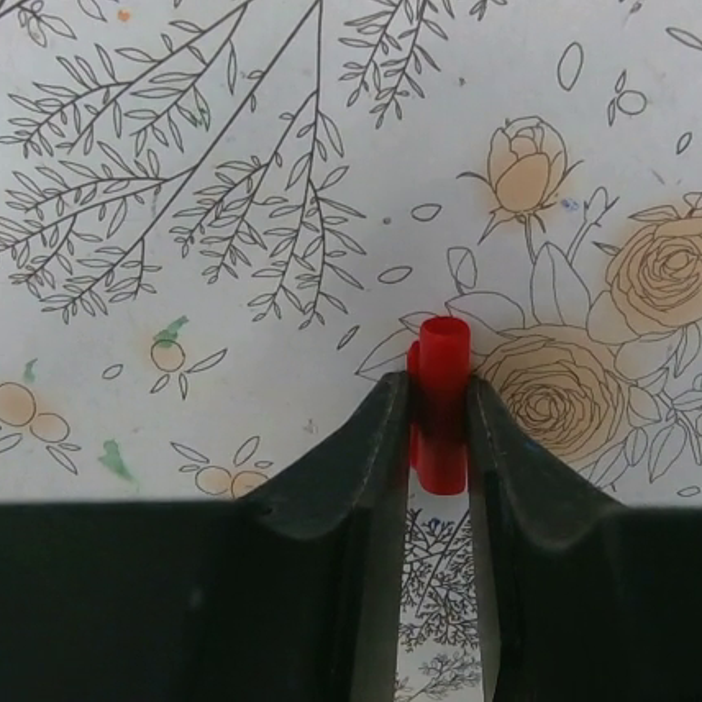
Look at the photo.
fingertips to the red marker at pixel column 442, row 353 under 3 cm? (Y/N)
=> Y.
